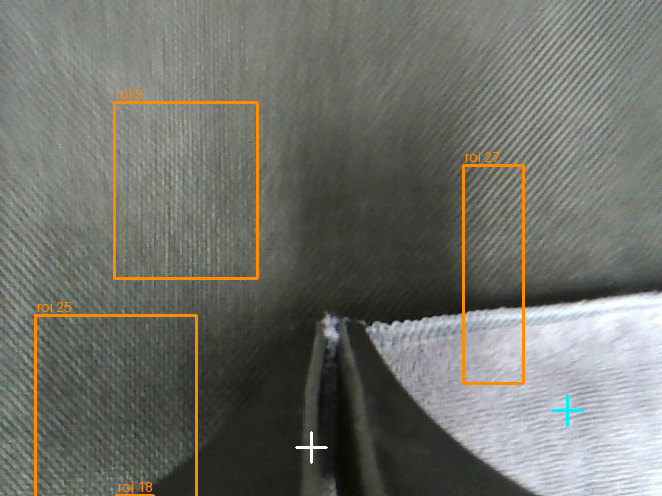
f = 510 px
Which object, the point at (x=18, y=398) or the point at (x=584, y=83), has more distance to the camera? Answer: the point at (x=584, y=83)
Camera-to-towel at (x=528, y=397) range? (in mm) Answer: Looks like 134 millimetres.
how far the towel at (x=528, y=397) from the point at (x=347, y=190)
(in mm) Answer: They're about 72 millimetres apart.
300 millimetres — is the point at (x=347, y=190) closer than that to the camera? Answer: Yes
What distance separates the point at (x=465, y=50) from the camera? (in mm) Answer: 147 millimetres, roughly.
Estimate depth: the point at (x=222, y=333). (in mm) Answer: 134 millimetres.
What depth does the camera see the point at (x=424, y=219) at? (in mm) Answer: About 141 millimetres.
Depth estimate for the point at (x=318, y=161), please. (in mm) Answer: About 141 millimetres from the camera.
